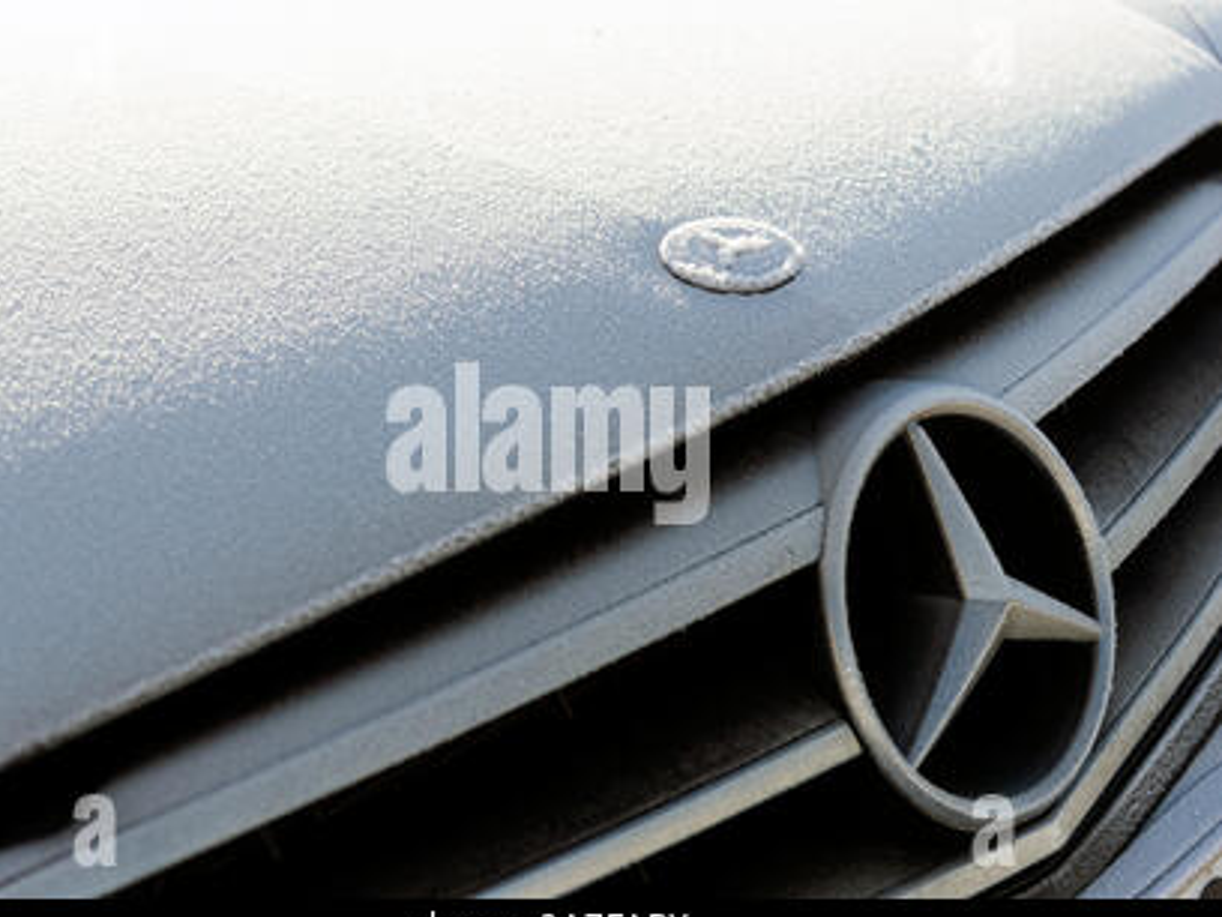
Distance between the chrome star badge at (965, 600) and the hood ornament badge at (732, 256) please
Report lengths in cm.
16.1 cm

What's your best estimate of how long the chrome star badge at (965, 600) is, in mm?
177 mm

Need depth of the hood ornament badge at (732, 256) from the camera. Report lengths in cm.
92.0 cm

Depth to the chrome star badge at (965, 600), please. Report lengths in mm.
904 mm

